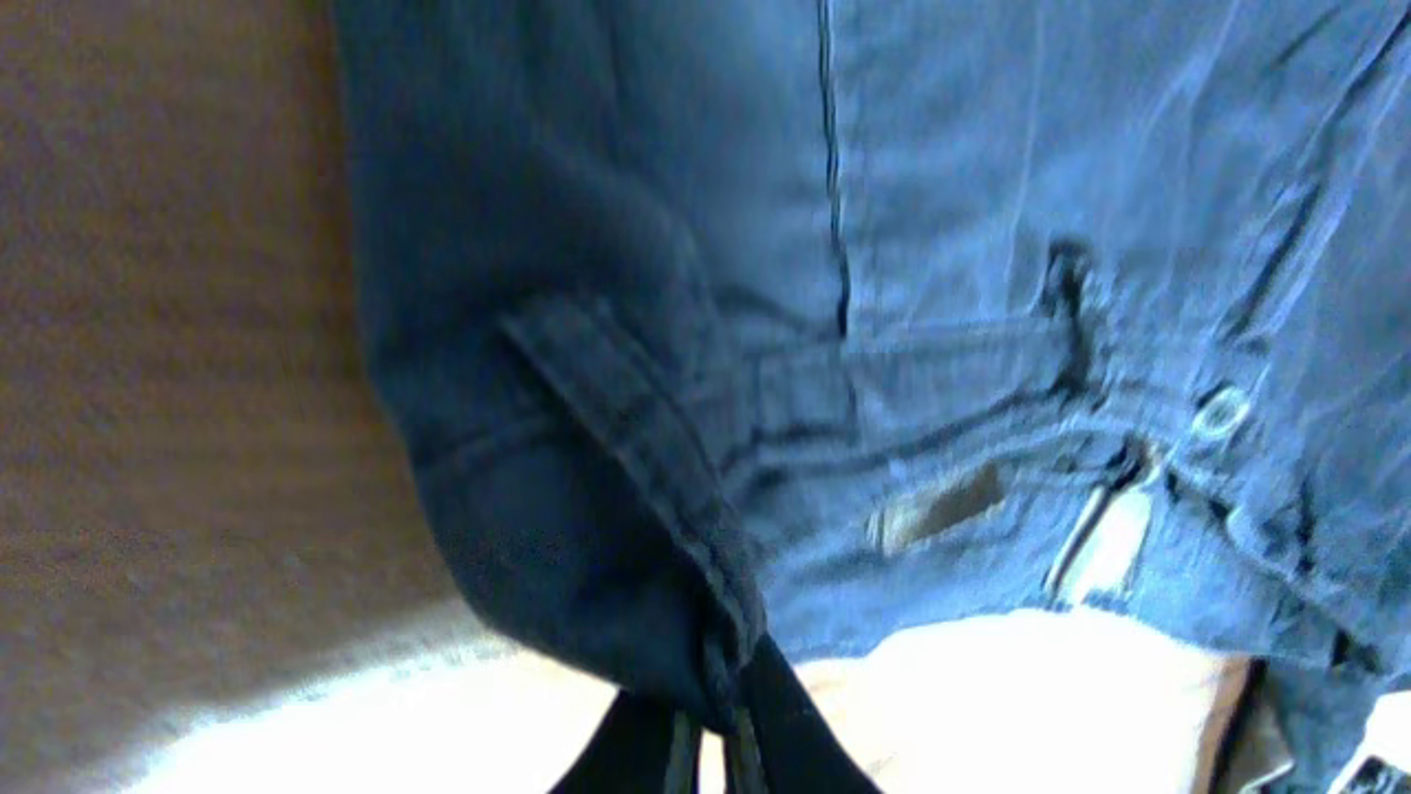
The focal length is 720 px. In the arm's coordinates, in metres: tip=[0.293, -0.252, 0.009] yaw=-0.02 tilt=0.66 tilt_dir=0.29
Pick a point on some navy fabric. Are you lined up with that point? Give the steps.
Navy fabric: pixel (805, 254)
Where the gripper would land if lowered vertically: (616, 578)
Gap right in the image ≈ 0.038 m
Gap up in the image ≈ 0.050 m
Image right, in the arm's axes = (cos(yaw), sin(yaw)) = (cos(-0.02), sin(-0.02)) = (1.000, -0.020)
Image up, in the arm's axes = (-sin(yaw), cos(yaw)) = (0.020, 1.000)
Move = gap right · image right + gap up · image up = 0.038 · (1.000, -0.020) + 0.050 · (0.020, 1.000) = (0.039, 0.049) m
New position = tip + move = (0.293, -0.252) + (0.039, 0.049) = (0.332, -0.203) m
Distance to move = √(0.039² + 0.049²) = 0.063 m
Lined up (within 0.02 m)? 0.063 ≥ 0.02, so no
